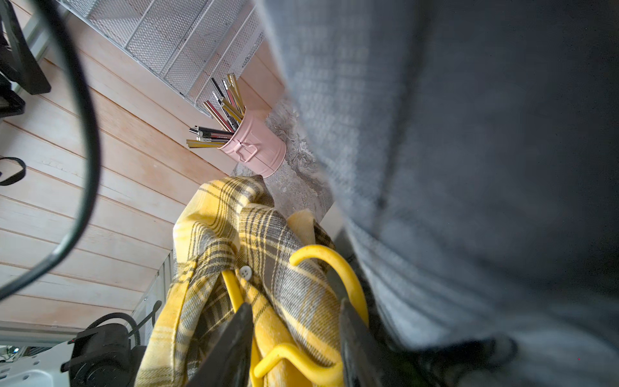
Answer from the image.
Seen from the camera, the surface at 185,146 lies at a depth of 592 mm.
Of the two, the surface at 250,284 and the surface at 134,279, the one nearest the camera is the surface at 250,284.
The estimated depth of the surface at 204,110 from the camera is 538 mm.
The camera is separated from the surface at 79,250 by 554 mm.
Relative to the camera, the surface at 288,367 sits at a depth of 121 mm.
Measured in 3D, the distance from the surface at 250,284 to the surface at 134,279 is 681 mm.
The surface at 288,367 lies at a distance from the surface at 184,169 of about 597 mm.
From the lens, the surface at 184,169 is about 609 mm away.
